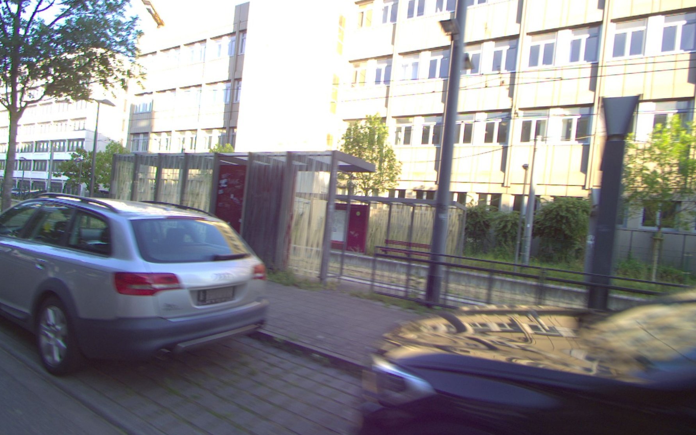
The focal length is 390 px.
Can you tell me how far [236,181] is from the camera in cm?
956

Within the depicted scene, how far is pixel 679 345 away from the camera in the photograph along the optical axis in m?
2.24

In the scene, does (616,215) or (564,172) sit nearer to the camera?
(616,215)

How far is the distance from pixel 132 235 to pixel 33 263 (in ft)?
3.77

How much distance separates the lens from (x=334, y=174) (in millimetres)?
7950

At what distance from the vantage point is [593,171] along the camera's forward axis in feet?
74.2

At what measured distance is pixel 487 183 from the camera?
2560 cm

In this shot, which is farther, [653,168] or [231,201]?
[653,168]

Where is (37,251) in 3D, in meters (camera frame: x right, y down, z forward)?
(-2.86, 0.30, 3.48)

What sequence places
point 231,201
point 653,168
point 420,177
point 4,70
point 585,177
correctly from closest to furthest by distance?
point 4,70 < point 231,201 < point 653,168 < point 585,177 < point 420,177

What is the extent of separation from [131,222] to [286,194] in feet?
17.8

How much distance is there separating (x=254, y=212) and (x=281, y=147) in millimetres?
22855

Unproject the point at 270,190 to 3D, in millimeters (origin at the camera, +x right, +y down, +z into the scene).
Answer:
(-1818, -598, 8981)

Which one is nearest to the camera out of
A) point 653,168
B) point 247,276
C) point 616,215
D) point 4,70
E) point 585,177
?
point 247,276

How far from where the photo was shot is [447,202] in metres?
6.81

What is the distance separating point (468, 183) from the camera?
26.2 meters

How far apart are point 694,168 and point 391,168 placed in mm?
12199

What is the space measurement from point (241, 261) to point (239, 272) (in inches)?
7.0

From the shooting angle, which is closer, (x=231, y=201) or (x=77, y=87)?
(x=77, y=87)

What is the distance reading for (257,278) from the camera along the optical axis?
155 inches

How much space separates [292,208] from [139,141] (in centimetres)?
4560

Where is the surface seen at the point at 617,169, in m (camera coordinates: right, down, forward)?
(3.83, -0.65, 5.62)

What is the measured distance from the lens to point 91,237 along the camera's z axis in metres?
3.38
